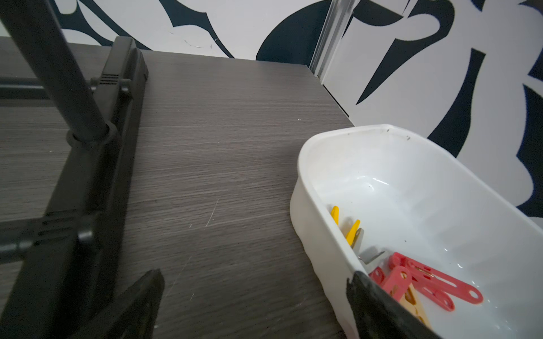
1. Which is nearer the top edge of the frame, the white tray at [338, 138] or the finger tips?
the white tray at [338, 138]
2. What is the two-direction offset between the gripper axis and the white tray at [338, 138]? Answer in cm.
7.0 centimeters to the right and 3.4 centimeters up
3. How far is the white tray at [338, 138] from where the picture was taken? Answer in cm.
17.8 centimeters
